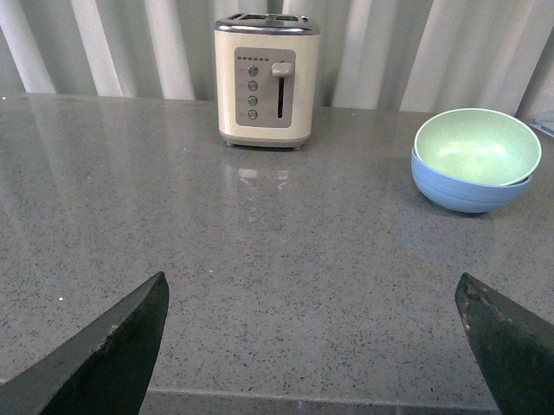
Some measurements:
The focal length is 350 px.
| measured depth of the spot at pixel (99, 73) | 0.772 m. |
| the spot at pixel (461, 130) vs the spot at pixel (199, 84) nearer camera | The spot at pixel (461, 130). |
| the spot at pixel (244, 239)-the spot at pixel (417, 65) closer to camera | The spot at pixel (244, 239). |
